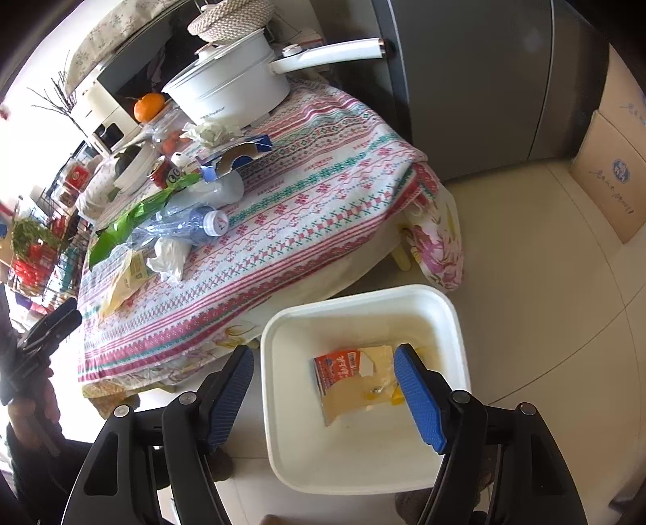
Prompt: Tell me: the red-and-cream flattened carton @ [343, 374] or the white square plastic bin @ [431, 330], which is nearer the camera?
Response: The white square plastic bin

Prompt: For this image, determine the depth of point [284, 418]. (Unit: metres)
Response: Around 0.273 m

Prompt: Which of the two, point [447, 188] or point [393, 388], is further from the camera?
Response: Point [447, 188]

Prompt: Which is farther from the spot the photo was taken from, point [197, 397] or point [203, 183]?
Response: Point [203, 183]

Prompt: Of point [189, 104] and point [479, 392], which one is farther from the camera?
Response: Point [479, 392]

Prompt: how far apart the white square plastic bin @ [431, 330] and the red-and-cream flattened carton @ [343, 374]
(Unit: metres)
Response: Around 0.203 m

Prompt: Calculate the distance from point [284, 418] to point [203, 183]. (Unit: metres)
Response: Around 0.328 m

